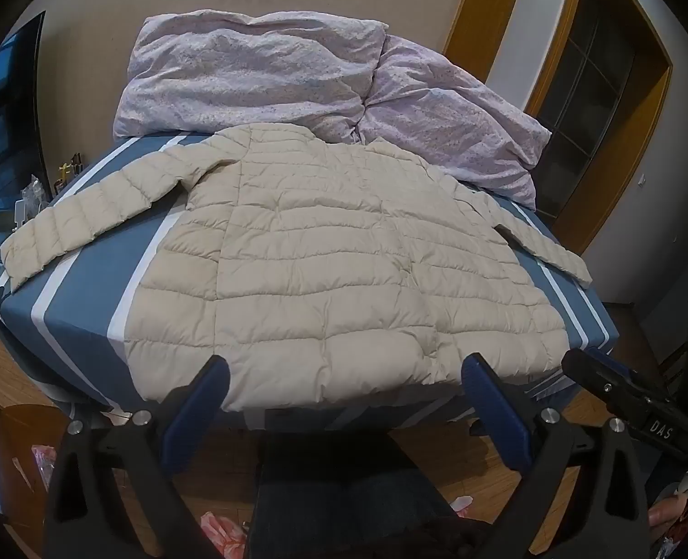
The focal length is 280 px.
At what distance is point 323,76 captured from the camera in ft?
1.66

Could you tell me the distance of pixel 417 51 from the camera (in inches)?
19.60

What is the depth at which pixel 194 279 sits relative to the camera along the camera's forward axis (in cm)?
23.0

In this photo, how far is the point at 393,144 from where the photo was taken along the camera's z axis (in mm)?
588

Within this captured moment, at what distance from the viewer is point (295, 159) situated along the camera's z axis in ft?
1.42

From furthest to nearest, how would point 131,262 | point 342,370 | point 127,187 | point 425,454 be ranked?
point 425,454
point 127,187
point 131,262
point 342,370

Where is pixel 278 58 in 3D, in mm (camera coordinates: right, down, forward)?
(-146, -485, 463)

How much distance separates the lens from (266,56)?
45.4 cm

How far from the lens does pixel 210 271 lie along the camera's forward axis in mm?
242

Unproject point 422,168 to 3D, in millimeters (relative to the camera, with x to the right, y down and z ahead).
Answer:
(177, -250, 583)

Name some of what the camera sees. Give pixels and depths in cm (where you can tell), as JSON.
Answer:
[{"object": "bed", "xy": [75, 311]}, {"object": "quilt", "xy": [266, 69], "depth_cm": 47.8}]

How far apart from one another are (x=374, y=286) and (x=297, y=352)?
9.7 centimetres

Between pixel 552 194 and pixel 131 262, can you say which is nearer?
pixel 131 262

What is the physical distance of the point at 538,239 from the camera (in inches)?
20.87

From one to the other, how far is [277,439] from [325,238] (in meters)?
0.35

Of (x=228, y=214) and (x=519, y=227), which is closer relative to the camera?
(x=228, y=214)

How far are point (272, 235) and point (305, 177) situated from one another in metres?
0.14

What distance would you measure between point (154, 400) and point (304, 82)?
63.2 centimetres
